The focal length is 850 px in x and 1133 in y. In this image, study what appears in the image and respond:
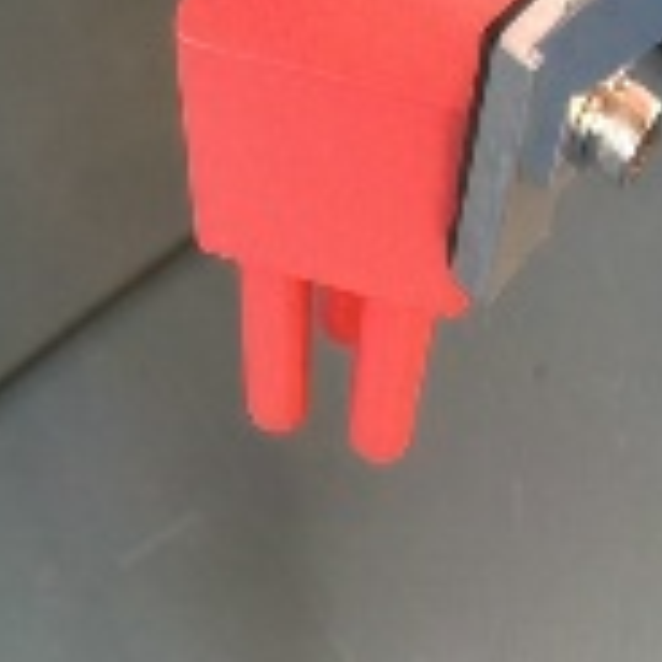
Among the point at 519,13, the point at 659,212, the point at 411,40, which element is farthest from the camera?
the point at 659,212

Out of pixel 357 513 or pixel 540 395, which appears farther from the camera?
pixel 540 395

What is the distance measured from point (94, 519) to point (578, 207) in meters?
0.214

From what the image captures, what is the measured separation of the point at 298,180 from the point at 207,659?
164mm

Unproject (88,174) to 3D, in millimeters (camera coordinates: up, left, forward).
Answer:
(42, 86, 296)

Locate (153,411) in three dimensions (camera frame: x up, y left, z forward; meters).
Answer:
(-0.021, 0.063, 0.300)

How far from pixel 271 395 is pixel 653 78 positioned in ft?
0.883

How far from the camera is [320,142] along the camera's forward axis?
13.6cm

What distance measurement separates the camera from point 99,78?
291mm

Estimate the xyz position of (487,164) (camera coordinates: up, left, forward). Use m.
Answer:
(0.017, -0.022, 0.117)

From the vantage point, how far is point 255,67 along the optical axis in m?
0.131

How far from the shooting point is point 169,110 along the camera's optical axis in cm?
30.8

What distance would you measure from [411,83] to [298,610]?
7.05 inches

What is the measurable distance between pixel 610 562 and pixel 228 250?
0.195 metres

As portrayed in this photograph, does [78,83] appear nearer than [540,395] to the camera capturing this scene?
Yes

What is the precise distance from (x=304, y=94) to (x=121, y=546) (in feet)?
0.596

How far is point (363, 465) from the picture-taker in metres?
0.300

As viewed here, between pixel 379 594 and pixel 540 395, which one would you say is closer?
pixel 379 594

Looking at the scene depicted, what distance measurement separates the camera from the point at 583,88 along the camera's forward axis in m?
0.107

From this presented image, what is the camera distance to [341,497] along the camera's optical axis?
0.965 ft

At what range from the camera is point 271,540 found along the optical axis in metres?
0.286

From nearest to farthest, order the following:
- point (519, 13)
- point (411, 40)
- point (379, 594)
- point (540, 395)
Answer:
point (519, 13) → point (411, 40) → point (379, 594) → point (540, 395)

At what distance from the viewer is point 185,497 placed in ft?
0.947
